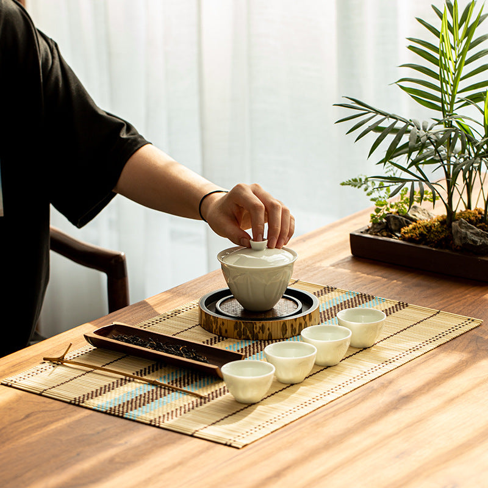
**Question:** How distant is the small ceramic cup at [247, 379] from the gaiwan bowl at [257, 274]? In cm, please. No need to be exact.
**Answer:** 22 cm

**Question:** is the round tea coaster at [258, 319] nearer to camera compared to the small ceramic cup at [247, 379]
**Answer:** no

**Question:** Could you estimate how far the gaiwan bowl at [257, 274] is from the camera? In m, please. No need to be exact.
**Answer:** 1.34 m

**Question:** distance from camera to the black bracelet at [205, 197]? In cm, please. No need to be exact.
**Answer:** 153 cm

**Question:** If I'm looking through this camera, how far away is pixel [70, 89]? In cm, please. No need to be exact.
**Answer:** 167 cm

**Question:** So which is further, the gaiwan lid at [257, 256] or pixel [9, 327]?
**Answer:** pixel [9, 327]

